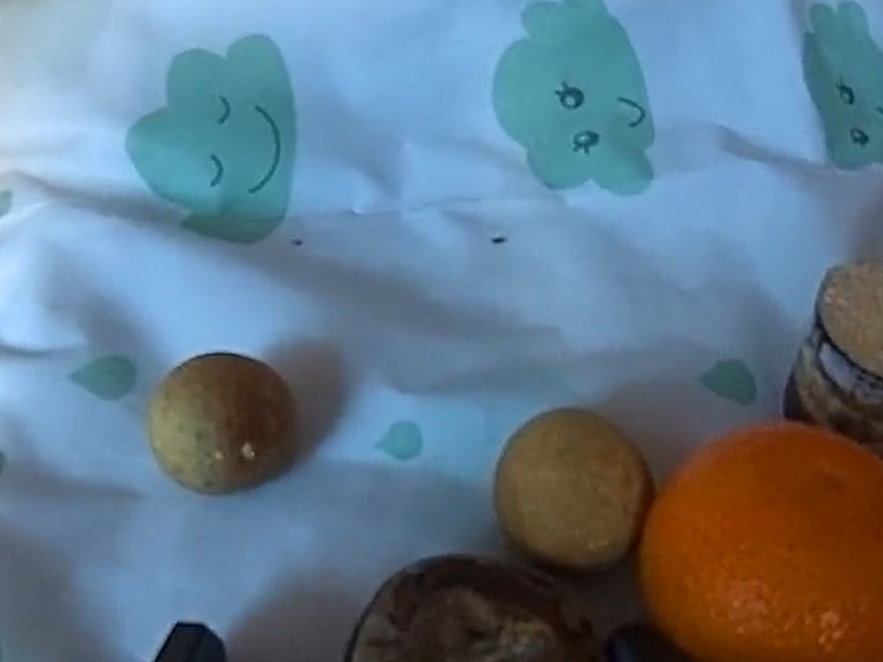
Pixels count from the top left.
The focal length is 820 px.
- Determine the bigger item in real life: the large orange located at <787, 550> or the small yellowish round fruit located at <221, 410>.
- the large orange
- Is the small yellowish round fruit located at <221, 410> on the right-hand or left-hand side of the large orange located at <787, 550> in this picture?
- left
